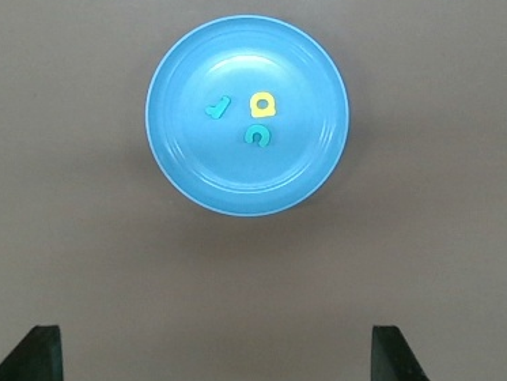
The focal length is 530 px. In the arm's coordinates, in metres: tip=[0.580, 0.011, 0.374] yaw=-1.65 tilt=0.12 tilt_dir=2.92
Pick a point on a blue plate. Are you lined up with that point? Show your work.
Blue plate: pixel (245, 108)
Going straight down, the gripper lands at: (247, 122)
Error right in the image ≈ -0.002 m
Error up in the image ≈ 0.014 m
Image right, in the arm's axes = (cos(yaw), sin(yaw)) = (cos(-1.65), sin(-1.65)) = (-0.079, -0.997)
Image up, in the arm's axes = (-sin(yaw), cos(yaw)) = (0.997, -0.079)
Move = error right * image right + error up * image up = -0.002 * (-0.079, -0.997) + 0.014 * (0.997, -0.079) = (0.014, 0.001) m
New position = tip + move = (0.580, 0.011) + (0.014, 0.001) = (0.594, 0.012) m
Length of the move = sqrt(0.014^2 + 0.001^2) = 0.014 m
Lined up (within 0.02 m)? 0.014 < 0.02, so yes
